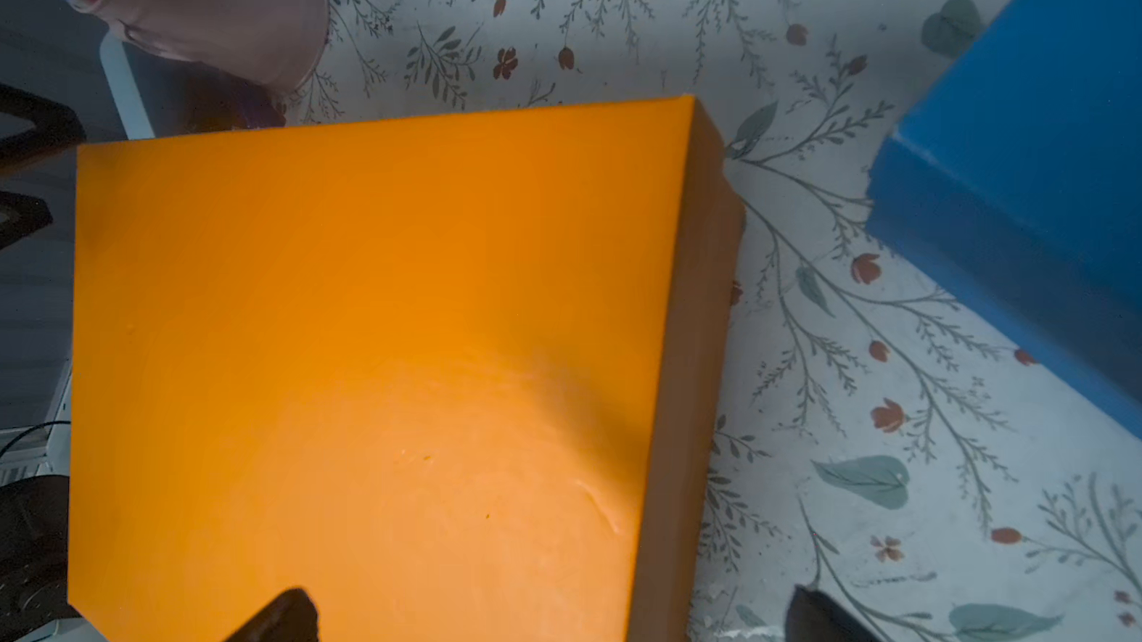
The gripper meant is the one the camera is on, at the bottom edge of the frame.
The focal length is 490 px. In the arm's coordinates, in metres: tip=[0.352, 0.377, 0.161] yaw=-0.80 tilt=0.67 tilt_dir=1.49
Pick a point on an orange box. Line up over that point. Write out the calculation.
Orange box: pixel (402, 323)
Going straight down, the gripper lands at: (622, 557)
Gap right in the image ≈ -0.075 m
Gap up in the image ≈ 0.058 m
Image right, in the arm's axes = (cos(yaw), sin(yaw)) = (cos(-0.80), sin(-0.80)) = (0.697, -0.717)
Image up, in the arm's axes = (-sin(yaw), cos(yaw)) = (0.717, 0.697)
Move = gap right × image right + gap up × image up = -0.075 × (0.697, -0.717) + 0.058 × (0.717, 0.697) = (-0.011, 0.094) m
Target = tip + move = (0.352, 0.377) + (-0.011, 0.094) = (0.341, 0.471) m
Distance to move = √((-0.011)² + 0.094²) = 0.095 m
Lined up to begin with (within 0.02 m)? 0.095 ≥ 0.02, so no
